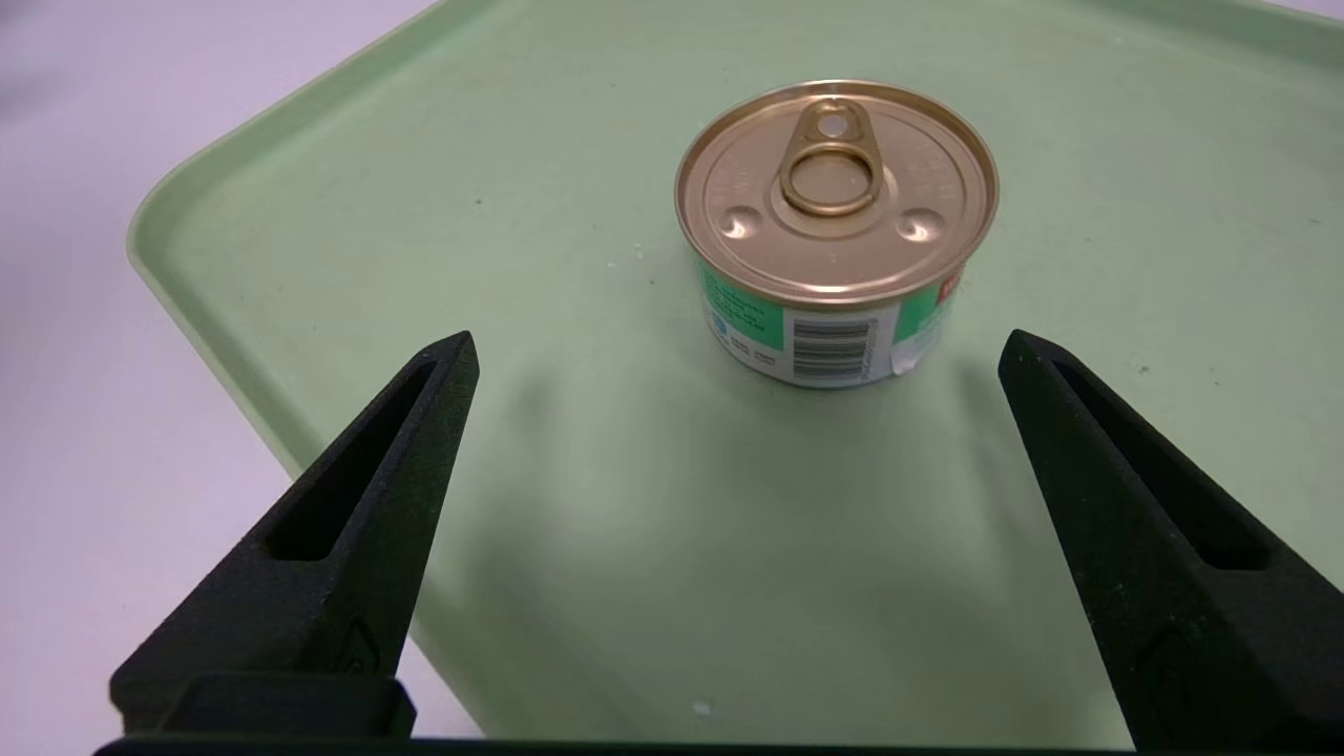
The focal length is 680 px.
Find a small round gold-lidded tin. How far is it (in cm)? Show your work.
Pixel: (837, 180)
Edge pixels: (755, 367), (885, 85)
Apparent size = sqrt((885 - 755)**2 + (367 - 85)**2) = 311 px
Real size ~ 7.1 cm
Depth = focal length * real size / apparent size = 680 * 7.1 / 311 = 15.5 cm
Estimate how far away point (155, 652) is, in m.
0.062
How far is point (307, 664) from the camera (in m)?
0.064
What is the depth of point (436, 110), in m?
0.240
